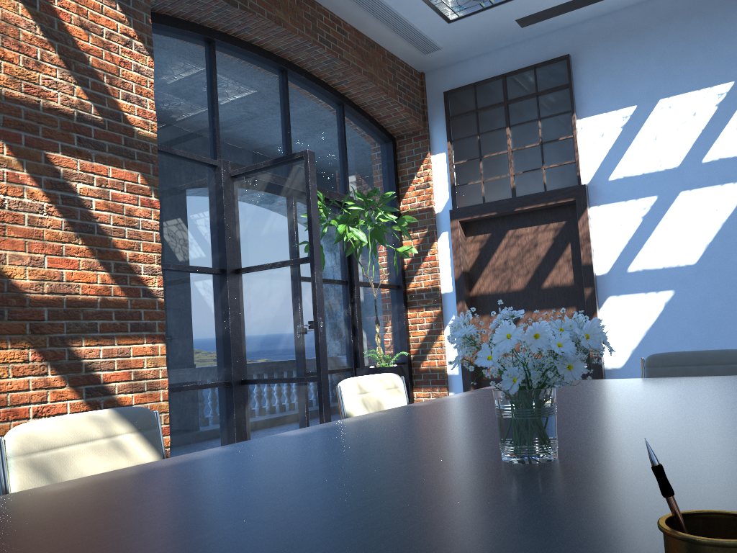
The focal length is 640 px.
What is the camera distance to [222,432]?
4.64 metres

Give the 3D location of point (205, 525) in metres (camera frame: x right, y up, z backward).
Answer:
(-0.23, -0.32, -0.90)

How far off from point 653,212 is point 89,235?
4.65m

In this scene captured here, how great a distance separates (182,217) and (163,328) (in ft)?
3.67

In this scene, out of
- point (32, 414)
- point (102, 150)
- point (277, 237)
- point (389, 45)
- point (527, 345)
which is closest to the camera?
point (527, 345)

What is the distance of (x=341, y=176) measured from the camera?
6.27 meters

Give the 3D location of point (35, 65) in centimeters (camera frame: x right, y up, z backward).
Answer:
(-167, 118, -320)

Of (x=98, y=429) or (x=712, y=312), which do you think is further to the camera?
(x=712, y=312)

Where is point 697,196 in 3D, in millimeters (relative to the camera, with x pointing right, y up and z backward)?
(2837, 911, -5494)

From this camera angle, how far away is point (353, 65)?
19.0 feet

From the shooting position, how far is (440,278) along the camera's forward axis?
22.3 feet

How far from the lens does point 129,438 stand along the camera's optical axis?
1826 mm

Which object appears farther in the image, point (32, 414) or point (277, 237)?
point (277, 237)

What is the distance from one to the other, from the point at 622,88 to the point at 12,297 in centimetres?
529

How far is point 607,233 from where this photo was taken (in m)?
5.89

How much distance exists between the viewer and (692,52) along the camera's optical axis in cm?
555

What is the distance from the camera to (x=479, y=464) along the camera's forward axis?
4.00 ft

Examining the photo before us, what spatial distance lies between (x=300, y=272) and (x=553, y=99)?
3.30 metres

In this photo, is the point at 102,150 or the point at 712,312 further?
the point at 712,312

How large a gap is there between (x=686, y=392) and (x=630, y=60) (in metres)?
4.51

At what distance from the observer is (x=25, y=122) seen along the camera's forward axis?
3128 millimetres

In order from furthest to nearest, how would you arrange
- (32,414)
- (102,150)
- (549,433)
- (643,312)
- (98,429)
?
(643,312), (102,150), (32,414), (98,429), (549,433)

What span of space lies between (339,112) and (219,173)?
1984 millimetres
